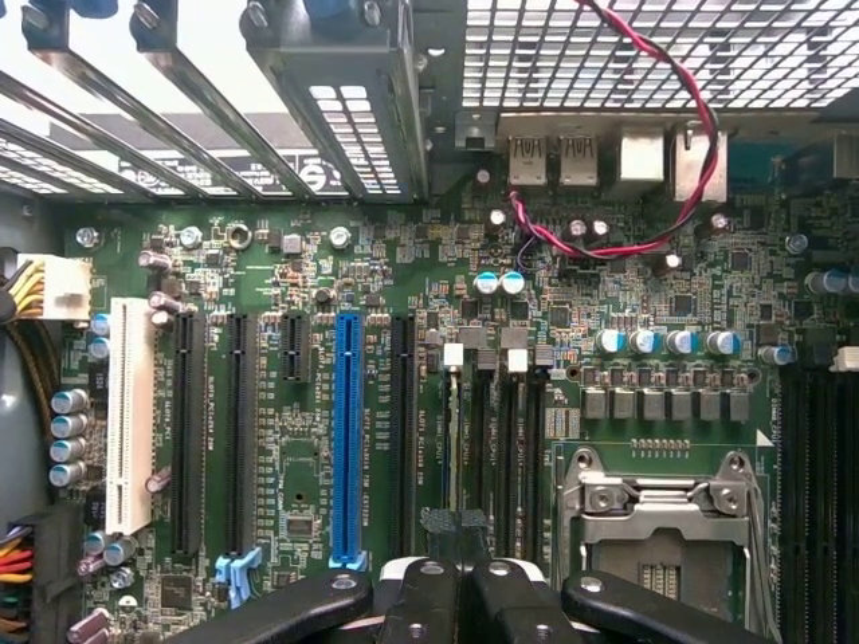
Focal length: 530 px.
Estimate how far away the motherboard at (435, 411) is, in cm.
20.5
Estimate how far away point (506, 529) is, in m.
0.200
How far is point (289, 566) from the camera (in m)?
0.204
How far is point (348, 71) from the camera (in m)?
0.102
